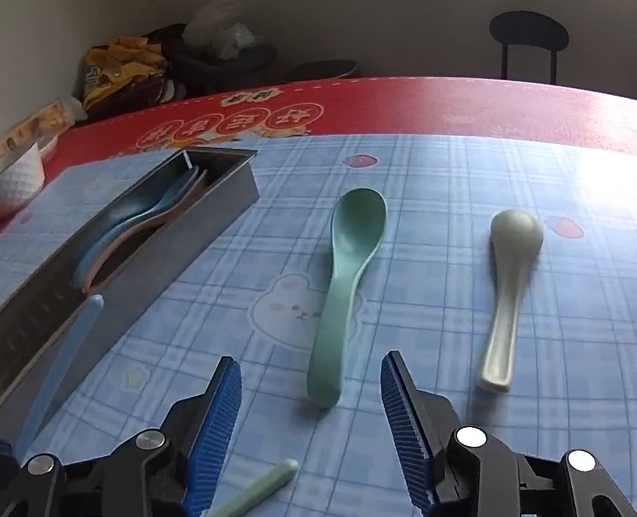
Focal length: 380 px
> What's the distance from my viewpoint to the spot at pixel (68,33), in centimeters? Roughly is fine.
About 81 cm.
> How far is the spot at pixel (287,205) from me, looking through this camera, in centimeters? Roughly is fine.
It's roughly 30 cm from the lens.
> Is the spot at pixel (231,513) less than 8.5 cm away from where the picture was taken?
No
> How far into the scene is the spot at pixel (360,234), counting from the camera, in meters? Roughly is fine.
Maybe 0.24 m.
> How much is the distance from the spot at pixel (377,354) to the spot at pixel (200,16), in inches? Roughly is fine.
I get 47 in.
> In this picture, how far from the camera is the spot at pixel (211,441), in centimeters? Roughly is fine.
Its depth is about 8 cm.
